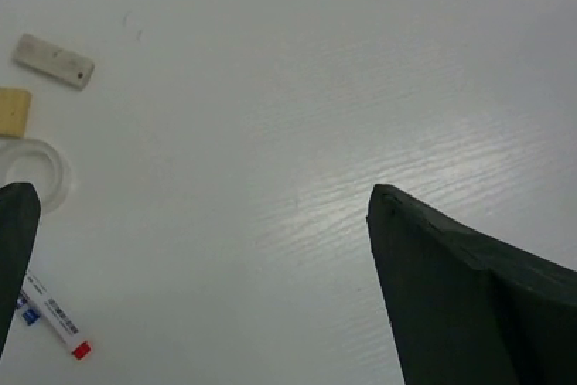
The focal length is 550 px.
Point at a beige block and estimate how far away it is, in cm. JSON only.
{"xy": [9, 118], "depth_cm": 36.8}
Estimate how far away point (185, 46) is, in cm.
39.1
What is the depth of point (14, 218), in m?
0.137
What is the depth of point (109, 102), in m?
0.381
